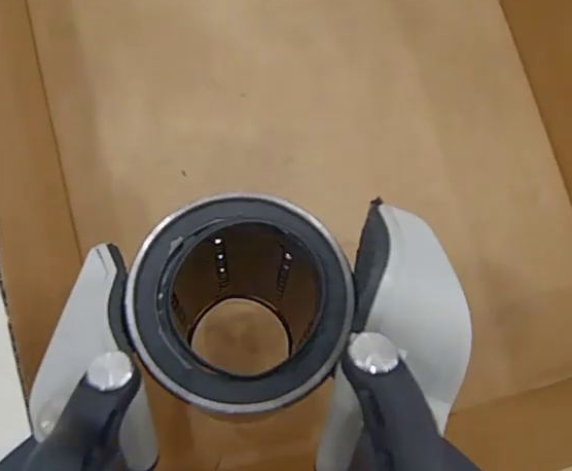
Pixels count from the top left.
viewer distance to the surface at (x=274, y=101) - 0.207 m
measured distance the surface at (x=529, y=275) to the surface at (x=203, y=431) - 0.143 m
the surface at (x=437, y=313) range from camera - 0.100 m
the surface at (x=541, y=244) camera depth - 0.200 m
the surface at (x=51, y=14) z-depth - 0.210 m
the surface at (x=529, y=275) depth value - 0.199 m
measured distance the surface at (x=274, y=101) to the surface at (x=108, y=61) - 0.074 m
